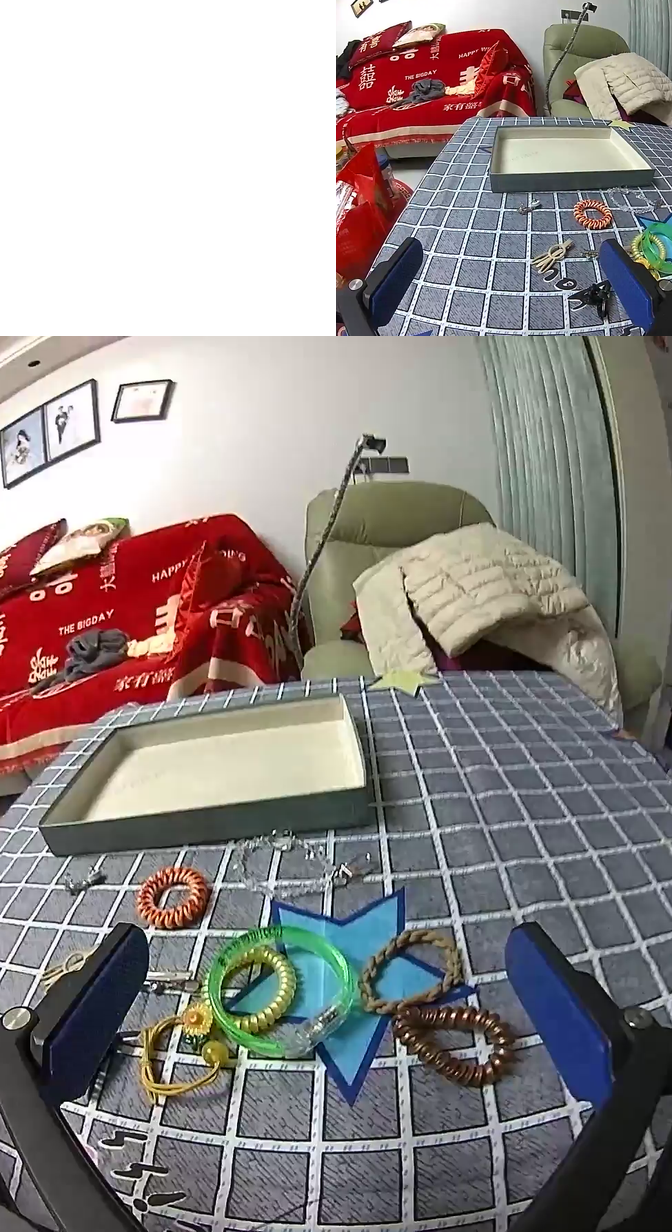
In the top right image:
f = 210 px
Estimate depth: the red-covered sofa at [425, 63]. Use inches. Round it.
That's 63 inches.
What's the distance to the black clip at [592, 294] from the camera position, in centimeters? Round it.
That's 17 centimeters.
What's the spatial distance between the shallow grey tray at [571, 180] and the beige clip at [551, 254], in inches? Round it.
I get 5 inches.
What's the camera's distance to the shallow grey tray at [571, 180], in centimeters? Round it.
That's 32 centimeters.
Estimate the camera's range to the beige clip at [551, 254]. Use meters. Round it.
Looks like 0.22 meters.
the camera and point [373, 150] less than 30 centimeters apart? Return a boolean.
false
